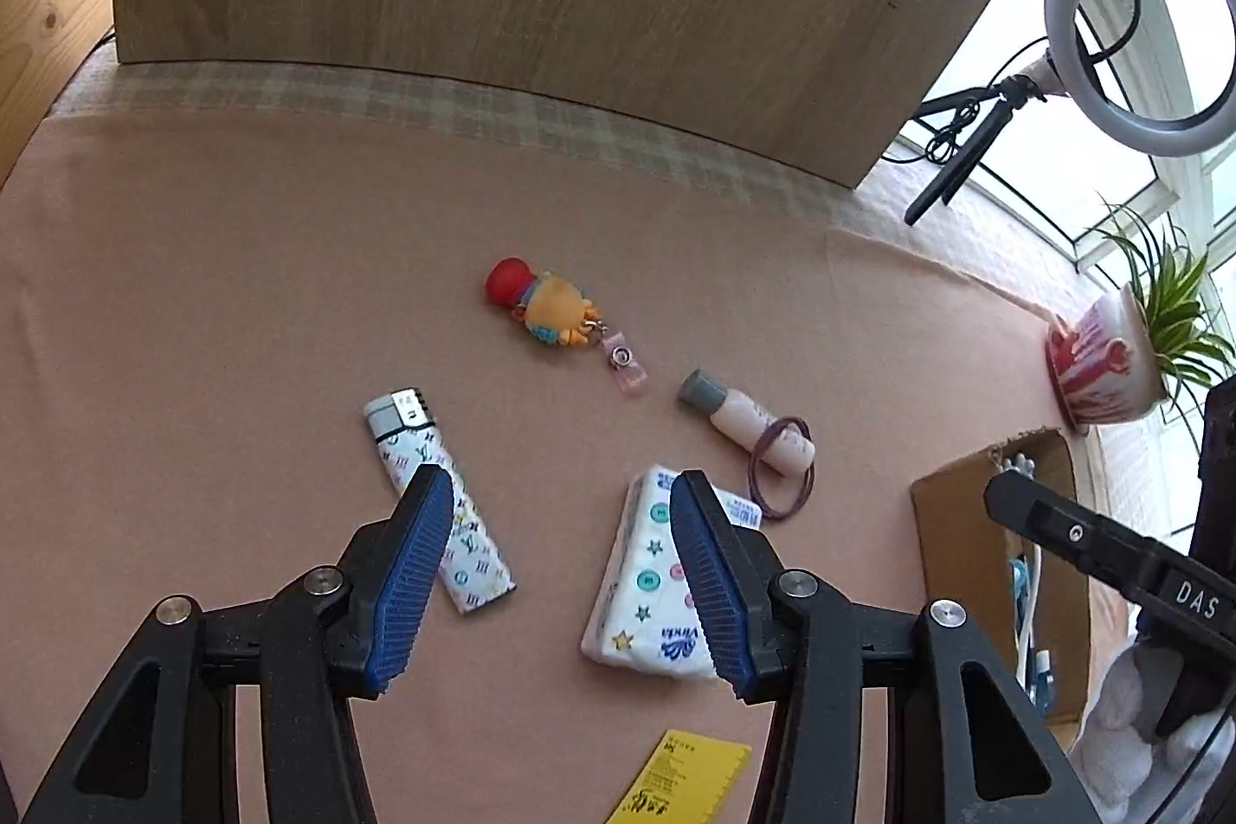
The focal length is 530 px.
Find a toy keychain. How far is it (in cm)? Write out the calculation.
Pixel: (548, 304)
Opposite edges: (497, 264), (645, 383)
Size in the image = sqrt((645 - 497)**2 + (383 - 264)**2) = 190 px
Real size ~ 8.3 cm
Depth = focal length * real size / size in the image = 530 * 8.3 / 190 = 23.2 cm
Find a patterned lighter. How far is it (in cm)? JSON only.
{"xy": [475, 573], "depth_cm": 16.7}
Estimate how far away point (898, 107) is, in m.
0.321
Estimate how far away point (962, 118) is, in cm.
36.1
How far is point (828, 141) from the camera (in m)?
0.347
